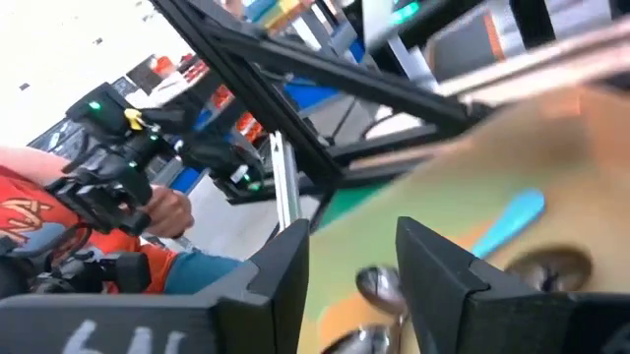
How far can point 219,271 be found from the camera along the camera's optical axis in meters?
0.689

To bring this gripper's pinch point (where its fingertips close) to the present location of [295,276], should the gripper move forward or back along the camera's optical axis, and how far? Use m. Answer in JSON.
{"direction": "back", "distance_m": 0.034}

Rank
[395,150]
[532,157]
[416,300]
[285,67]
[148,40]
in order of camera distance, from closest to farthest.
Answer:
[416,300] → [532,157] → [285,67] → [395,150] → [148,40]

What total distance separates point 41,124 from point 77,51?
804mm

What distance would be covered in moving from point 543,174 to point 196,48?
321 millimetres

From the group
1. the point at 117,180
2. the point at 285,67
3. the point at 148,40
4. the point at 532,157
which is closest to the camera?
the point at 532,157

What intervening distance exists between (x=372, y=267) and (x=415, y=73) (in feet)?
1.434

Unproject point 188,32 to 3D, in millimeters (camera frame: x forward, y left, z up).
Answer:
(306, 125, 141)

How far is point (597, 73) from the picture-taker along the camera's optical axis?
0.252 metres

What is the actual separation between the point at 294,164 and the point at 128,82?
142.79 inches

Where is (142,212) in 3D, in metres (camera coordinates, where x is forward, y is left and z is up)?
(0.477, 0.263, -0.052)

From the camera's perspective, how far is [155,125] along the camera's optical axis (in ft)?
1.615

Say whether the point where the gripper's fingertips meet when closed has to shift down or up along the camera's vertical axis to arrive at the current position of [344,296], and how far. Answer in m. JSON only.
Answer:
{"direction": "down", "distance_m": 0.080}

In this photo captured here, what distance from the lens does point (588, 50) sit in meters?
0.281

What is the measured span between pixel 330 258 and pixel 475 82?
0.262 meters

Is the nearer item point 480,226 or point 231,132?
point 480,226

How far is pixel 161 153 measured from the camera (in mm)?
522

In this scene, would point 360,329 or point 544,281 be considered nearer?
point 544,281

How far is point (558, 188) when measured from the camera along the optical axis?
21.4 centimetres

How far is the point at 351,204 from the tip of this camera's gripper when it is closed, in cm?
25.5

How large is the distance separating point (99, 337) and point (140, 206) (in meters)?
0.499

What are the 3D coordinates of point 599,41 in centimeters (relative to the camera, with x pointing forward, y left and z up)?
(28.1, -25.1, 12.2)

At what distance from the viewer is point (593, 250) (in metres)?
0.179

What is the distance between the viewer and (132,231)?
18.33 inches

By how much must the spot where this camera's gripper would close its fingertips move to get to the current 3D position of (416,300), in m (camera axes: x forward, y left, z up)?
(-0.023, -0.016, -0.014)

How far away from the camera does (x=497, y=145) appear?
21.8cm

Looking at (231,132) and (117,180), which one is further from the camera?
(231,132)
